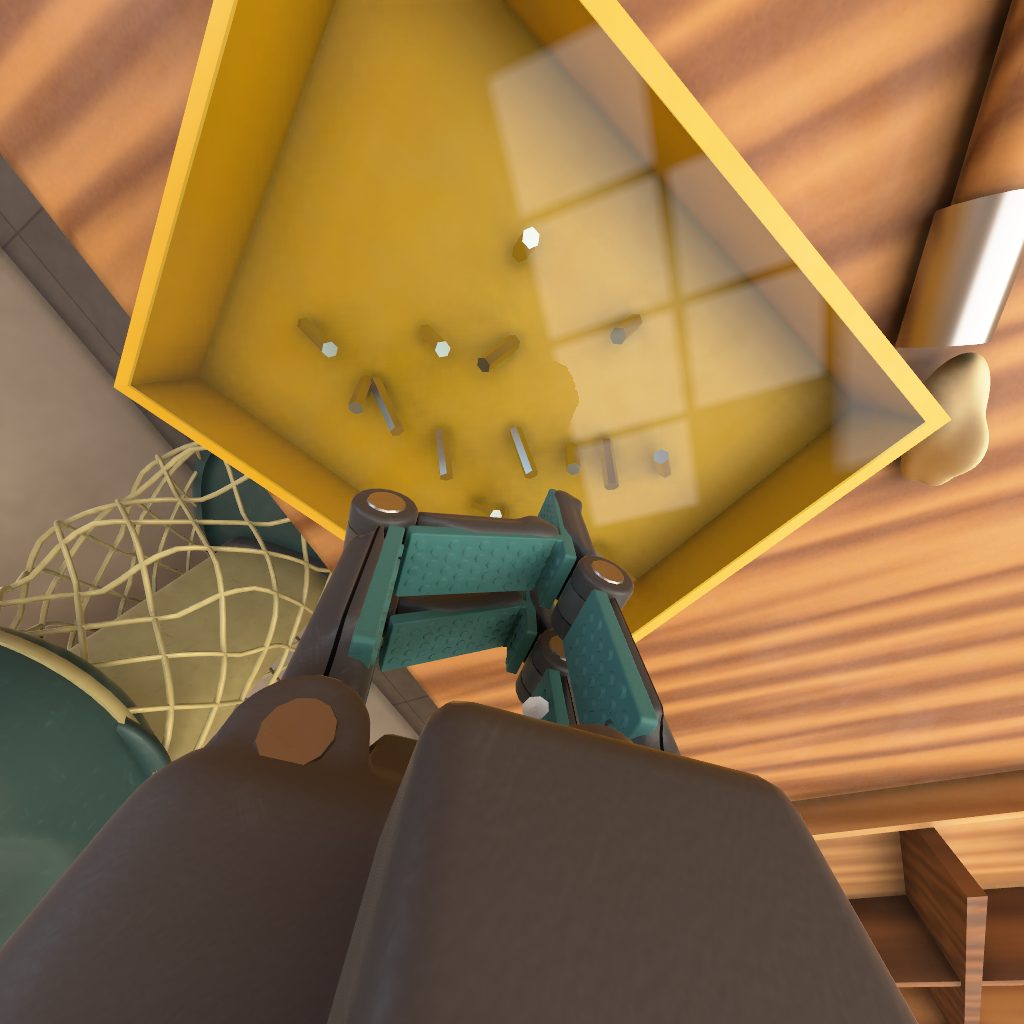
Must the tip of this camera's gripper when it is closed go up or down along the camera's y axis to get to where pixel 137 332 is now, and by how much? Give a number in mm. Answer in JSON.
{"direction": "up", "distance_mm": 125}

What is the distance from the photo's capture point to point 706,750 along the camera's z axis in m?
0.434

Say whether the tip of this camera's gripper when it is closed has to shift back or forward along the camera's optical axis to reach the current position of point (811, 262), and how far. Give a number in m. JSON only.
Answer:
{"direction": "forward", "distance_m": 0.045}

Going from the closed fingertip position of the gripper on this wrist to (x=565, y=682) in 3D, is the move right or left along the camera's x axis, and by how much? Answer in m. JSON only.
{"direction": "right", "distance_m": 0.019}

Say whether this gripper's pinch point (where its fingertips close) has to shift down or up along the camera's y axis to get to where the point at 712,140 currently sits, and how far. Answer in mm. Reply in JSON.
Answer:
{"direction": "up", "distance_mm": 182}

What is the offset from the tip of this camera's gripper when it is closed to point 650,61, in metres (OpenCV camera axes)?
(0.063, -0.207, 0.021)

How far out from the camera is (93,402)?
0.989 meters

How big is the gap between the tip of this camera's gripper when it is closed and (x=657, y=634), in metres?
0.293

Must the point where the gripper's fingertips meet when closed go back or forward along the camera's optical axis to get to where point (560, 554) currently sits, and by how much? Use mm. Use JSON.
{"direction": "back", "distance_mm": 30}

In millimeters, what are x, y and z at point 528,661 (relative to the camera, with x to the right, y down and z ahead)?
(5, 46, 114)

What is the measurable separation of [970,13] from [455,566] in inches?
14.25

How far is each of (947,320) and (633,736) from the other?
307 mm

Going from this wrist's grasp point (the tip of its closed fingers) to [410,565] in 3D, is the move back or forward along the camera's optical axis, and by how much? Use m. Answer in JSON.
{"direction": "back", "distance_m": 0.045}

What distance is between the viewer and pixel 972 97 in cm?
19.2

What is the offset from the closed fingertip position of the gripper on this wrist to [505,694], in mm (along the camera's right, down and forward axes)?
(-3, 193, 288)

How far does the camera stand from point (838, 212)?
217 mm

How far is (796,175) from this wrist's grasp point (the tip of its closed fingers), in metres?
0.278

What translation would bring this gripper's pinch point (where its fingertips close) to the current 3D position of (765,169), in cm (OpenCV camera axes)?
(14.9, -21.3, 7.6)

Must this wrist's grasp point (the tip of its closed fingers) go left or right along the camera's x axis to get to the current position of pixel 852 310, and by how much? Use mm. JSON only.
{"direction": "right", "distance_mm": 177}

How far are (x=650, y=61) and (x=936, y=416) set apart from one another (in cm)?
23.0
